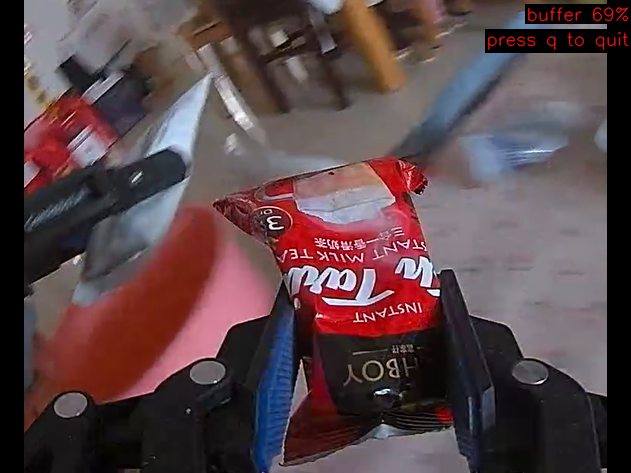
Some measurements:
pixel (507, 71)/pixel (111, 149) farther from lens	pixel (111, 149)
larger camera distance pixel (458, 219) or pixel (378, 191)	pixel (458, 219)
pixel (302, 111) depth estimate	169.9 centimeters
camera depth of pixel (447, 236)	30.7 centimeters
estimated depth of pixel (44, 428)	6.7 centimeters
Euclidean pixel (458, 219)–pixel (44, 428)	28.7 centimeters
